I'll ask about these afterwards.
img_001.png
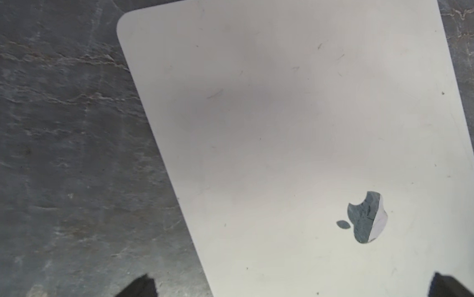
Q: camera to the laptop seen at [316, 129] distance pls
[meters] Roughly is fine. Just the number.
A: 0.18
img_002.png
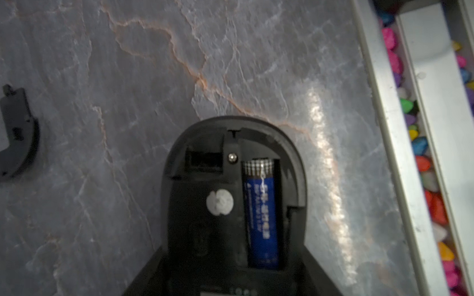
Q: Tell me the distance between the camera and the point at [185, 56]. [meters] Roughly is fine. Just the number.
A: 0.11
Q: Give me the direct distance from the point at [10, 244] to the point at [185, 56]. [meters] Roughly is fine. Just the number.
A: 0.16
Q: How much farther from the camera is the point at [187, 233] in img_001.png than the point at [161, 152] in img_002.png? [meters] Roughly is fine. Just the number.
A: 0.06
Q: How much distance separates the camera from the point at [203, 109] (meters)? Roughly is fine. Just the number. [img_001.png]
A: 0.17
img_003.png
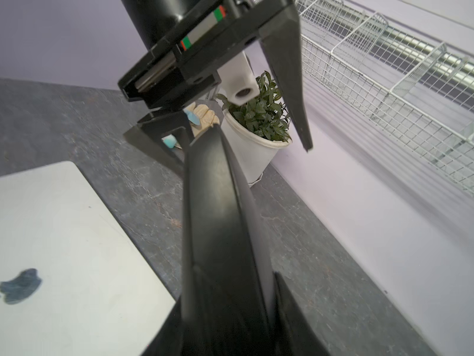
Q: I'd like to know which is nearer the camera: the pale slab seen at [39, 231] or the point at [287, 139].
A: pale slab seen at [39, 231]
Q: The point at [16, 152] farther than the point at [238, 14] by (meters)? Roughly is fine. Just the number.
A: 0.22
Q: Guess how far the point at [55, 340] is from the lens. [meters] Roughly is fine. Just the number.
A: 0.20
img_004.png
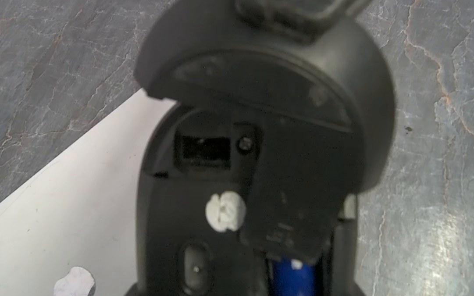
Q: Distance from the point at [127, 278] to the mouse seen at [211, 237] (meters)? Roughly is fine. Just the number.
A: 0.19
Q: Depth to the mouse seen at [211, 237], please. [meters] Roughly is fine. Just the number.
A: 0.07
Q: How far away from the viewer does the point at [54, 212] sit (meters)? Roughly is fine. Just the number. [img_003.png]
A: 0.27
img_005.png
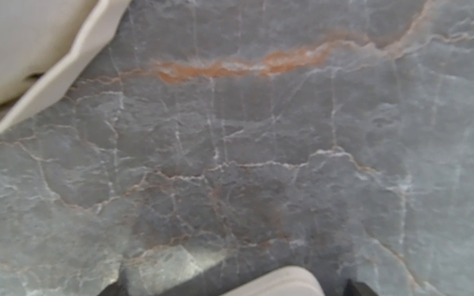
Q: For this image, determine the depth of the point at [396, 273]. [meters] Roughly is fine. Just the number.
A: 0.10
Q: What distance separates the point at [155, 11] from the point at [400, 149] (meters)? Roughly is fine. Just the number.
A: 0.09
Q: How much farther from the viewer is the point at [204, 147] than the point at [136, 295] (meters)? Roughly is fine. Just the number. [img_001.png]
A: 0.08
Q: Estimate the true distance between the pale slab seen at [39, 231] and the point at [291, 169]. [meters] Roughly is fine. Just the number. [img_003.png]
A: 0.55
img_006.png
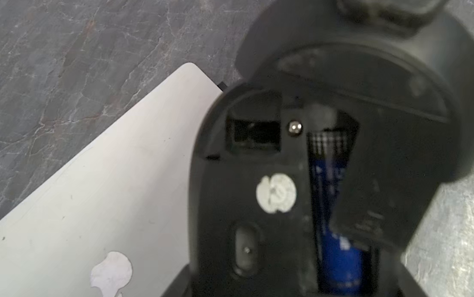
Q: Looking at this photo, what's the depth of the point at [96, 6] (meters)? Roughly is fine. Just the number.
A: 0.38
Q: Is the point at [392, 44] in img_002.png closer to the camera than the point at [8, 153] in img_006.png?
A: yes
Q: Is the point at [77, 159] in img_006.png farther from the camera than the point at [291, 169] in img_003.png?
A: no
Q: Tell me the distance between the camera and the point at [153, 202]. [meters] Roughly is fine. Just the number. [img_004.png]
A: 0.07
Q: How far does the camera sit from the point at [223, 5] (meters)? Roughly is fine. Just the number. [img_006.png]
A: 0.33
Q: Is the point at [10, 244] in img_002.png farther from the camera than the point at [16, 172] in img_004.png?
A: no
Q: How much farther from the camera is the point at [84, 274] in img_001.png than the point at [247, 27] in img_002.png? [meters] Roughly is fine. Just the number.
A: 0.06
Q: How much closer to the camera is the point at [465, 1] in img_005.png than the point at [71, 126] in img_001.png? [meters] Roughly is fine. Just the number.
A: 0.08
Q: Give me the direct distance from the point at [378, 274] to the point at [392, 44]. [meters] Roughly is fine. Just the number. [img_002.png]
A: 0.11
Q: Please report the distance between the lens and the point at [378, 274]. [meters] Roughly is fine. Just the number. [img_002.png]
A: 0.10
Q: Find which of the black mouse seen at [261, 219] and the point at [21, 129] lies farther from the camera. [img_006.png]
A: point at [21, 129]
